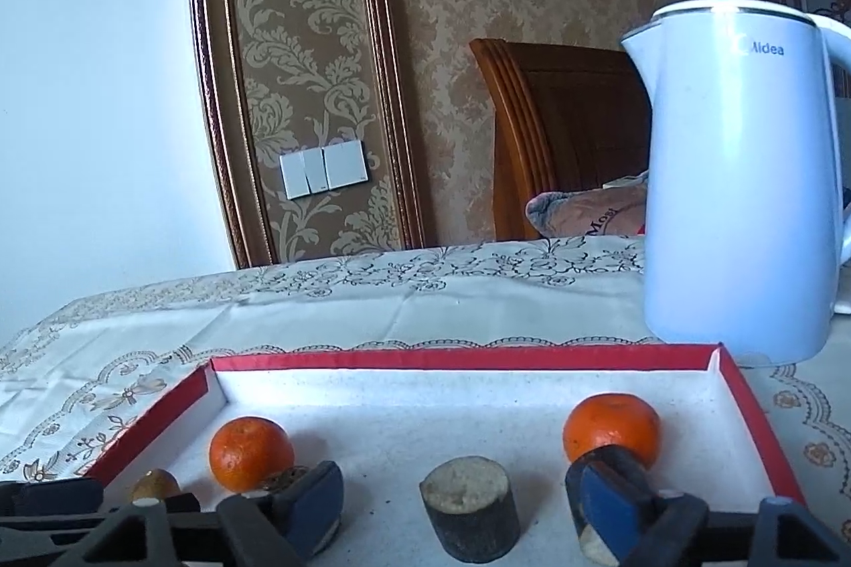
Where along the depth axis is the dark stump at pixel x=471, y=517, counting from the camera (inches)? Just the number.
6.5

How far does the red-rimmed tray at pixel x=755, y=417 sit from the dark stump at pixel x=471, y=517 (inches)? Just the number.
5.1

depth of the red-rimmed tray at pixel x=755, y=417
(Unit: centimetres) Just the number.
18.9

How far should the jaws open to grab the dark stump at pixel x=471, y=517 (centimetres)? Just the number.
3.1

